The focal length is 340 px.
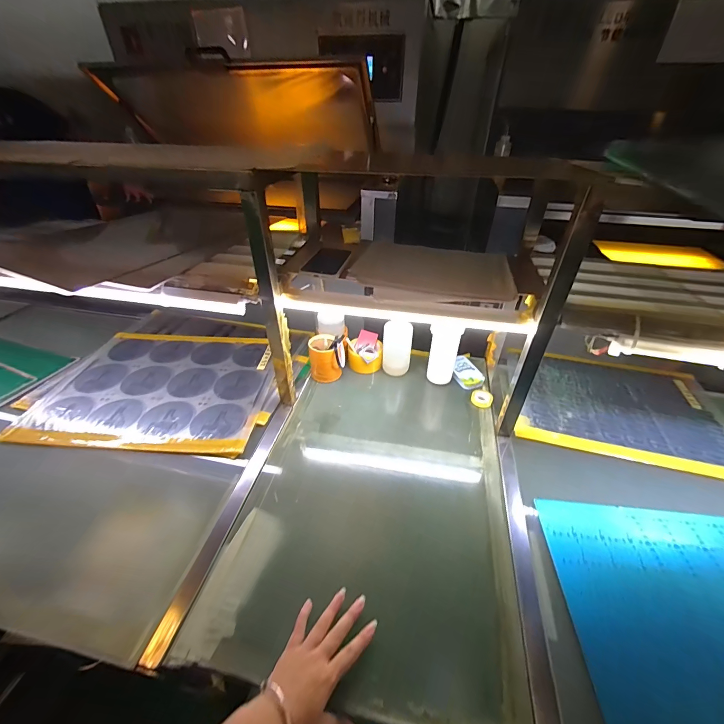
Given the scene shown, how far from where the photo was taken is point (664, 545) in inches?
22.78

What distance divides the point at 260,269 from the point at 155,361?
1.720ft

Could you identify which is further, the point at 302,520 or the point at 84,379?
the point at 84,379

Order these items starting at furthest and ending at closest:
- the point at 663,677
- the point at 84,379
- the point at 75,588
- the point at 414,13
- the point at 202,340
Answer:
the point at 414,13 > the point at 202,340 > the point at 84,379 > the point at 75,588 > the point at 663,677

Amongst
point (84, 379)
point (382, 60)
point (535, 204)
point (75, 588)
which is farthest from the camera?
point (382, 60)

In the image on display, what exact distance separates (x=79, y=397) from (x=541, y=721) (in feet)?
3.346

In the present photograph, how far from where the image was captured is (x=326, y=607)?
0.484 metres

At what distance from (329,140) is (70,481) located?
1768 millimetres

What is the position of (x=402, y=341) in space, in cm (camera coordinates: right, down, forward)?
(10.6, -5.5, 87.7)

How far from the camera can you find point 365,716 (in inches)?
16.27

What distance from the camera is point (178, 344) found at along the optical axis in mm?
981

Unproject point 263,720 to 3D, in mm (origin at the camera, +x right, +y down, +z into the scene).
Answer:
(-104, 381, 357)

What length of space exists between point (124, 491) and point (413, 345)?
69.9 centimetres

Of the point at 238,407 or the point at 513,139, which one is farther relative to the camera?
the point at 513,139

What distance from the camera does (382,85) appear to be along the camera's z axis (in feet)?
5.863

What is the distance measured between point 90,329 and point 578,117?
232.1 cm

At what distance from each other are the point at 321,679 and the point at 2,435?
2.540 ft

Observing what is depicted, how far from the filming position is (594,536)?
58.9 cm

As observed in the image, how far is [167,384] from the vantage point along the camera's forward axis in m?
0.846

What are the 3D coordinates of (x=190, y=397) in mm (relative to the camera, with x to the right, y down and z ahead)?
(-416, 87, 814)

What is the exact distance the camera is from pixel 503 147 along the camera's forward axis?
1.848 meters

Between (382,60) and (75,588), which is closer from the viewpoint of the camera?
(75,588)

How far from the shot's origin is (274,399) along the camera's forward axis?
32.23 inches
